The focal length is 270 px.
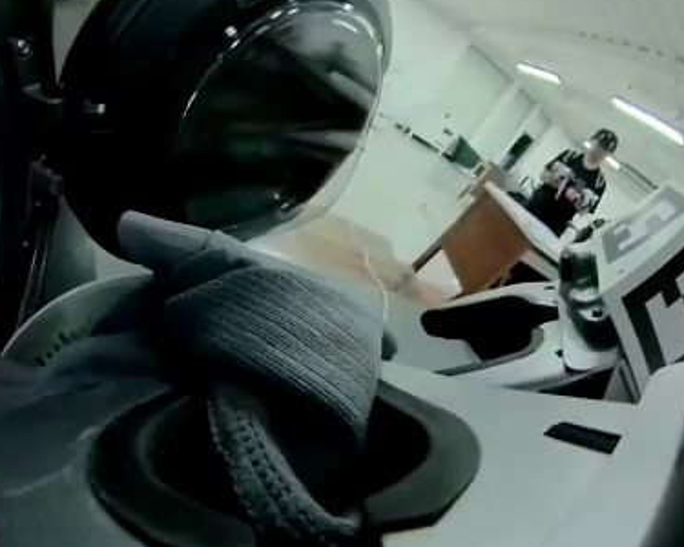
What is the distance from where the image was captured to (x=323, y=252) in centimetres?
112.2

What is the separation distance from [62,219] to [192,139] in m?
0.184

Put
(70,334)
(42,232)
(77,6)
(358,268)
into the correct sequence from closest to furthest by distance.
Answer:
(77,6) → (42,232) → (70,334) → (358,268)

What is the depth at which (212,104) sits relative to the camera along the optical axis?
166mm

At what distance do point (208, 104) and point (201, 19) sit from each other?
6.3cm

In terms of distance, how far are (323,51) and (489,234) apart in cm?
110.3

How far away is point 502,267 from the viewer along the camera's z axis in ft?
3.386

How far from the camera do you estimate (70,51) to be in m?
0.086

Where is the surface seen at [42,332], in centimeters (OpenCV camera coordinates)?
(-31.0, 8.3, 19.3)

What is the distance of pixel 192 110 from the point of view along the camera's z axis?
0.155 m

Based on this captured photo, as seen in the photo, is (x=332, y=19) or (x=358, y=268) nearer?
(x=332, y=19)

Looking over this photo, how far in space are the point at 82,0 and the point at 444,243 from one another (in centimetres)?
145.7

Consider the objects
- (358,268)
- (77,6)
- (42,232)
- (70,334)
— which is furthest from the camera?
(358,268)

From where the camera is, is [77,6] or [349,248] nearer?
[77,6]

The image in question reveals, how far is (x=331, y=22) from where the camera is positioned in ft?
0.622

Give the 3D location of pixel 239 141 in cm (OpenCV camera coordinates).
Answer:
(-9.3, -12.3, 22.5)

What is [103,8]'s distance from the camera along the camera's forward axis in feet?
0.257

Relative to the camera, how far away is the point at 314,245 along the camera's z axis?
1131 mm

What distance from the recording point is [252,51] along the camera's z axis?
157mm

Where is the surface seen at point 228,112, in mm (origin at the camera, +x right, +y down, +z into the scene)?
(-88, -131, 186)

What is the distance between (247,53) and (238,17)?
28 mm

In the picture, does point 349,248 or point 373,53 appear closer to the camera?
point 373,53

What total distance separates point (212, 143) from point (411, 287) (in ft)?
4.196
